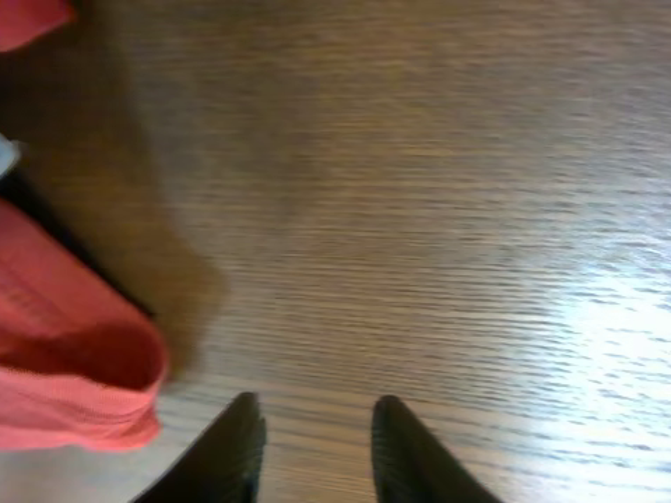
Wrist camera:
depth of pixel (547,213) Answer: Roughly 11.1 cm
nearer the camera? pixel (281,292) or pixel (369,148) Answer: Pixel (369,148)
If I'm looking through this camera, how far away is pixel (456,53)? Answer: Roughly 9.7 cm
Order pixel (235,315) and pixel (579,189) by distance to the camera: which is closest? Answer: Pixel (579,189)
